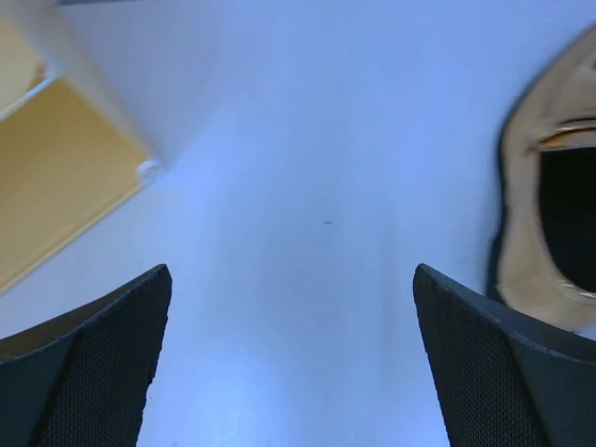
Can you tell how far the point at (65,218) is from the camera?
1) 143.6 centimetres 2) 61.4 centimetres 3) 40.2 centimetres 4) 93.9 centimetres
3
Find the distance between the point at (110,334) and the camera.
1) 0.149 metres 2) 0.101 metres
2
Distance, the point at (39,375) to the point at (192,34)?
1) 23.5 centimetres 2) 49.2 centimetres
2
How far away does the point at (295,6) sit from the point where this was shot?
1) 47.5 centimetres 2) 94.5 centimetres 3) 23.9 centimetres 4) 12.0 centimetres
1
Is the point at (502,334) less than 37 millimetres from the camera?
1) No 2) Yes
1
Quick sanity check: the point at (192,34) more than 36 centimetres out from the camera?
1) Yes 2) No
1
